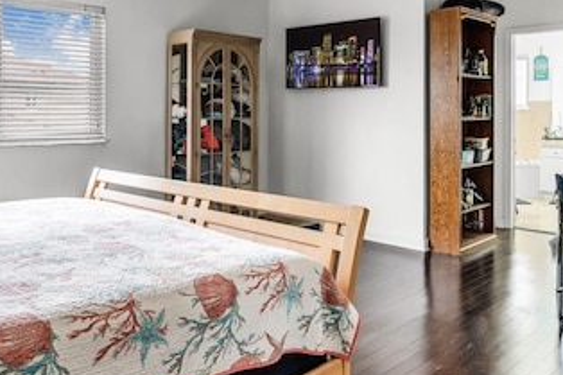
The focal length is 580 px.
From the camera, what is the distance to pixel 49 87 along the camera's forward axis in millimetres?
3995

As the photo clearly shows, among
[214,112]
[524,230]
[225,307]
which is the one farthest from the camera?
[524,230]

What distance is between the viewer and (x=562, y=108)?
841 cm

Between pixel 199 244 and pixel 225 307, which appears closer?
pixel 225 307

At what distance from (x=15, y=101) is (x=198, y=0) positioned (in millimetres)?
1885

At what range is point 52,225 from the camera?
235cm

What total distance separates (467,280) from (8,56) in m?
3.47

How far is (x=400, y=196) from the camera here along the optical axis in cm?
503

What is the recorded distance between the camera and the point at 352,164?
5.28 meters

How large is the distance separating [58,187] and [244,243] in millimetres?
2507

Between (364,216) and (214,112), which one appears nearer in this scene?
(364,216)

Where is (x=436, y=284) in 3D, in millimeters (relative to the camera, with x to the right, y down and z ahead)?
(998, 616, 4072)

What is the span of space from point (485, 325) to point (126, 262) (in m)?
2.21

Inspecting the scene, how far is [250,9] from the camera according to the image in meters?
5.46

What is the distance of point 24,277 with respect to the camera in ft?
5.41

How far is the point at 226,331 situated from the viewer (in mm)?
1679

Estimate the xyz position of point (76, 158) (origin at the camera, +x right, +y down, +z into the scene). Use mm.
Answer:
(-1532, -213, 4195)

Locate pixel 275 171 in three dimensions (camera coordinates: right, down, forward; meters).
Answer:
(-0.08, -0.17, 5.87)

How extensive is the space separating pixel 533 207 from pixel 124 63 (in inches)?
197

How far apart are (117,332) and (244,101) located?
3.81 metres

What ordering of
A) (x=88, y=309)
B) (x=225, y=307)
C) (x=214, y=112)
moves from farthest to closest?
1. (x=214, y=112)
2. (x=225, y=307)
3. (x=88, y=309)

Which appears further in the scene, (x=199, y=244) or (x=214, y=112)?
(x=214, y=112)

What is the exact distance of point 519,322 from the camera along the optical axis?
3.39 meters
